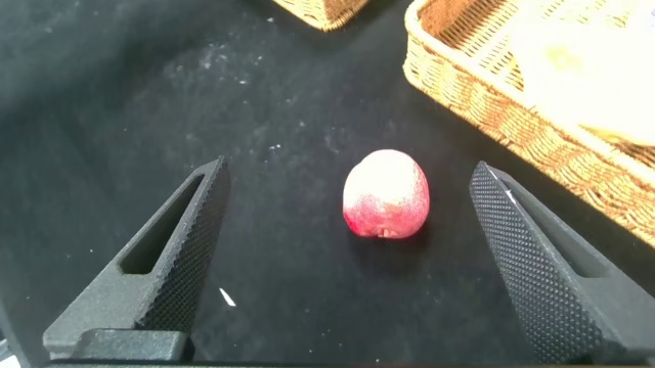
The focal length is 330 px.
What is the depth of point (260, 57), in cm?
38.7
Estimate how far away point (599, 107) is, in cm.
23.3
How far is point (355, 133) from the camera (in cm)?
33.1
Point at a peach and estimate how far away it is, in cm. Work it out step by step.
Location: (386, 194)
Endpoints: (386, 149), (386, 237)
Apparent span = 237 - 149 = 88 px
Physical span ≈ 6.8 cm
Depth = focal length × physical span / apparent span = 330 × 6.8 / 88 = 25.5 cm
